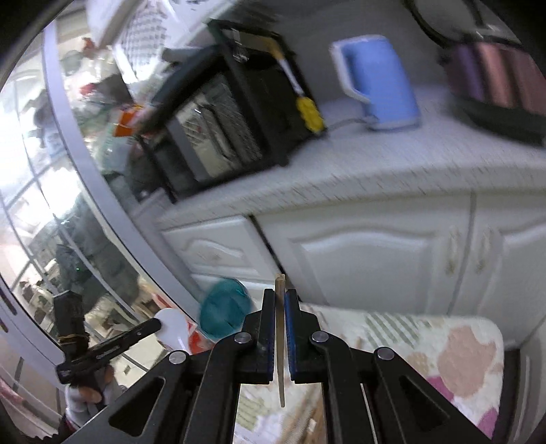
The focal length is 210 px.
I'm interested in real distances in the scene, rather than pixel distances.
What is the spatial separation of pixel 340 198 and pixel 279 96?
339 mm

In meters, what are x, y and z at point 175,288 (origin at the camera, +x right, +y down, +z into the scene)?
(-0.415, 0.191, 0.788)

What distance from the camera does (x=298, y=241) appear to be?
18.02 inches

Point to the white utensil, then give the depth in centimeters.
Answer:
(172, 329), 25.1 centimeters

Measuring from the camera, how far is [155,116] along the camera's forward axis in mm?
479

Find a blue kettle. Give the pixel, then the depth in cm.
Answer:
(378, 82), 32.5 cm

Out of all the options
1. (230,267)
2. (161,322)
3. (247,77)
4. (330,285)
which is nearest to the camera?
(161,322)

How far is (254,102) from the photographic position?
36.3 centimetres

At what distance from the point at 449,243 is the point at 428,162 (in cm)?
16.1

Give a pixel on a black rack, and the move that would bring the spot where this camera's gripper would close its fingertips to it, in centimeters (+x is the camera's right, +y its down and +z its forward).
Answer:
(249, 91), offset (-5.5, -34.6, 22.0)

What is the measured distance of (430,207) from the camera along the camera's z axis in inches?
10.40

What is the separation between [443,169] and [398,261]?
21.4 cm

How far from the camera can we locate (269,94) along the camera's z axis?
41.0 centimetres

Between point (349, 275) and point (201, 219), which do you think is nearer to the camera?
point (349, 275)

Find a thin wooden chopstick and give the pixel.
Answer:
[279,341]

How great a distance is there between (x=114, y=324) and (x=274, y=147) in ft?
6.480

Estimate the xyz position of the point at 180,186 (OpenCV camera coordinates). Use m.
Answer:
(-0.335, -0.197, 0.671)

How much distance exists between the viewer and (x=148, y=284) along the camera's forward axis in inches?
40.53

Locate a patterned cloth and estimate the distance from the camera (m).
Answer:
(426, 345), 0.258 m

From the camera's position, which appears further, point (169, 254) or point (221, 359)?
point (169, 254)

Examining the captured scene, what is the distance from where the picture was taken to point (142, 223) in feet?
2.329

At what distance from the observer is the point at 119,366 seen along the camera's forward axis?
120.8cm

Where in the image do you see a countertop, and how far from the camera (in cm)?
(392, 160), 27.0 cm
